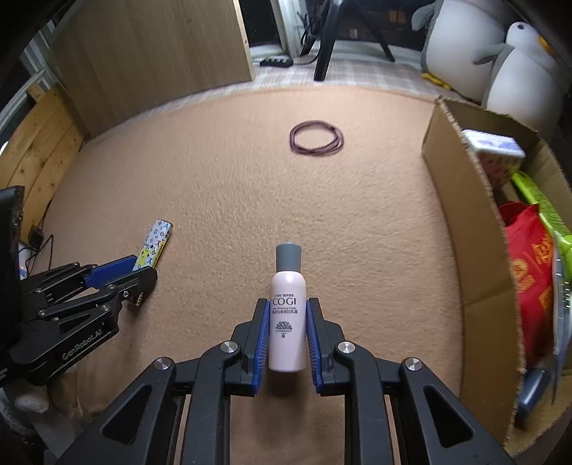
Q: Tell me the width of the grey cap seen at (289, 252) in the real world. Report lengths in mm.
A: 14 mm
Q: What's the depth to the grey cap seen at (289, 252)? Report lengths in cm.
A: 12.2 cm
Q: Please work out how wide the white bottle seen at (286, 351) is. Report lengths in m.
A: 0.018 m
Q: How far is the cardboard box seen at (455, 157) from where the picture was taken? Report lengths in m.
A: 0.111 m
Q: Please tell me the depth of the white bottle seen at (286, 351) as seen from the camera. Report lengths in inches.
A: 4.0 in
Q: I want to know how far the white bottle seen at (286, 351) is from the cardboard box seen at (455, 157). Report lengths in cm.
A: 16.5 cm
